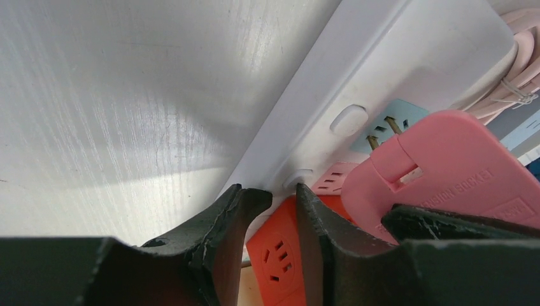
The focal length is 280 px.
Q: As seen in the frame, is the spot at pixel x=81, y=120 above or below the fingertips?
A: Above
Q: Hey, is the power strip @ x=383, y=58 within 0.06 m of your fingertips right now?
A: Nope
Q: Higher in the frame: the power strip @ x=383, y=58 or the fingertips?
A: The power strip @ x=383, y=58
